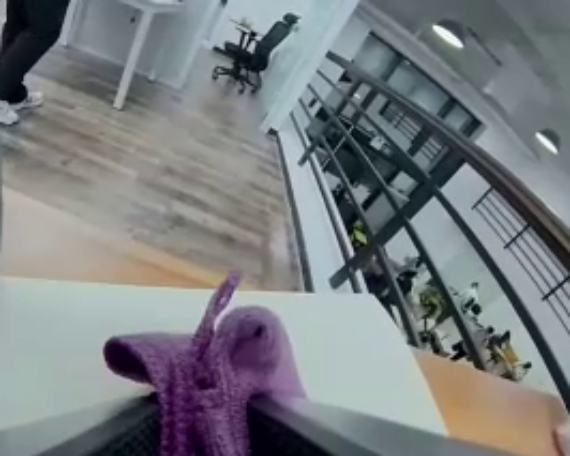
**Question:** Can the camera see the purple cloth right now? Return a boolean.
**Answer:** True

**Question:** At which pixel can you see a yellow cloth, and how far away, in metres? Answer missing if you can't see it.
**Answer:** missing

